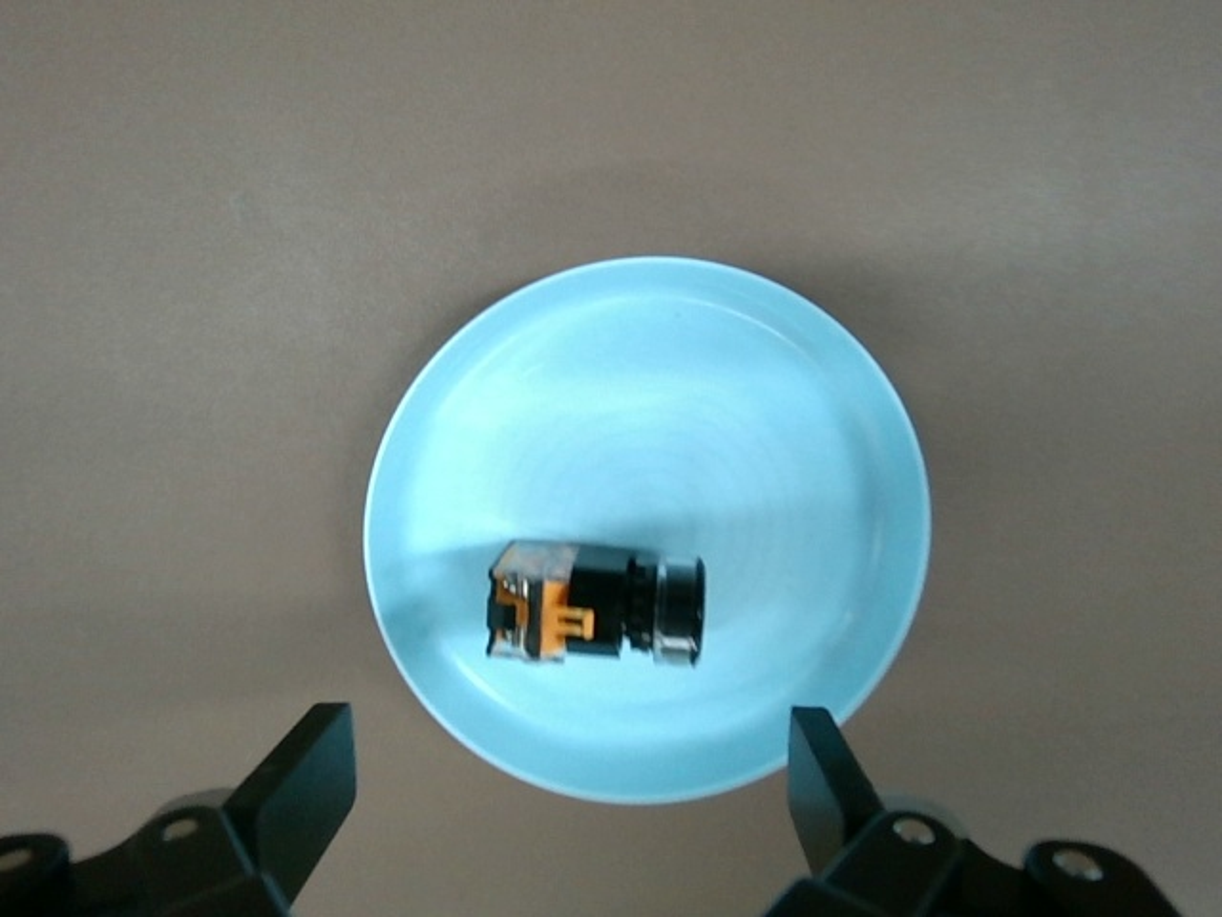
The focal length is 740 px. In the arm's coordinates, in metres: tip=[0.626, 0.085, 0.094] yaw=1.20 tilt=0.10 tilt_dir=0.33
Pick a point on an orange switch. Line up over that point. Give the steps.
Orange switch: pixel (594, 606)
Spot straight below the gripper: (569, 636)
Gap right in the picture: about 0.008 m
Gap up in the picture: about 0.010 m
Picture right, in the arm's axes = (cos(yaw), sin(yaw)) = (cos(1.20), sin(1.20)) = (0.362, 0.932)
Picture up, in the arm's axes = (-sin(yaw), cos(yaw)) = (-0.932, 0.362)
Move = gap right * picture right + gap up * picture up = 0.008 * (0.362, 0.932) + 0.010 * (-0.932, 0.362) = (-0.006, 0.011) m
Target = tip + move = (0.626, 0.085) + (-0.006, 0.011) = (0.620, 0.096) m
Distance to move = sqrt((-0.006)^2 + 0.011^2) = 0.013 m
Lined up before moving (within 0.02 m)? 0.013 < 0.02, so yes
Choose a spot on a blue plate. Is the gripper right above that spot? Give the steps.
Blue plate: pixel (650, 400)
Spot straight below the gripper: (569, 636)
Gap right in the picture: about 0.029 m
Gap up in the picture: about 0.069 m
Picture right, in the arm's axes = (cos(yaw), sin(yaw)) = (cos(1.20), sin(1.20)) = (0.362, 0.932)
Picture up, in the arm's axes = (-sin(yaw), cos(yaw)) = (-0.932, 0.362)
Move = gap right * picture right + gap up * picture up = 0.029 * (0.362, 0.932) + 0.069 * (-0.932, 0.362) = (-0.054, 0.052) m
Target = tip + move = (0.626, 0.085) + (-0.054, 0.052) = (0.572, 0.137) m
Distance to move = sqrt((-0.054)^2 + 0.052^2) = 0.075 m
Lined up (within 0.02 m)? 0.075 >= 0.02, so no
